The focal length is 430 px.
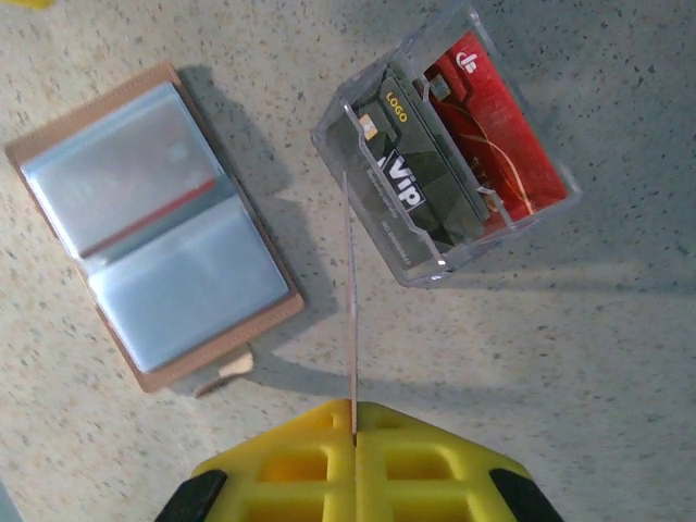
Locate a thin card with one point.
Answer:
(349,303)

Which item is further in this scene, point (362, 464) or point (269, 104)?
point (269, 104)

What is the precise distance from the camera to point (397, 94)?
19.8 cm

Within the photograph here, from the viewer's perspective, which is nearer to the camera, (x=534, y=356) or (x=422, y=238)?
(x=422, y=238)

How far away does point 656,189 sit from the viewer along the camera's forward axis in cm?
25.0

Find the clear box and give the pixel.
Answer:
(435, 268)

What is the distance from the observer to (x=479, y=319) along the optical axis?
249 mm

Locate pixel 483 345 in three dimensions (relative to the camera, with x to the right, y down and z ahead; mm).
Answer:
(79, 47, 250)

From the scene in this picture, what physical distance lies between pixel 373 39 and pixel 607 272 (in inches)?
7.62

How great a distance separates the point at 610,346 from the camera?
252 mm

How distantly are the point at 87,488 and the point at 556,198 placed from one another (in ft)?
0.979

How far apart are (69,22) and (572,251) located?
1.045 ft

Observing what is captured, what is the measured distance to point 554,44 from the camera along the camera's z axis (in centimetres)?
24.7

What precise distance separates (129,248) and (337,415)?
19.5 cm

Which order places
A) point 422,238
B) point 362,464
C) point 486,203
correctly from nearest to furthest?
point 362,464
point 486,203
point 422,238

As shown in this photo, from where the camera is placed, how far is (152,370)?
9.29 inches

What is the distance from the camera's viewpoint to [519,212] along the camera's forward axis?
19.9 cm

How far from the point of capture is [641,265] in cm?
25.1

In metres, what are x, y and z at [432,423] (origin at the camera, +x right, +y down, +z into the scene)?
(0.049, 0.093, 0.250)
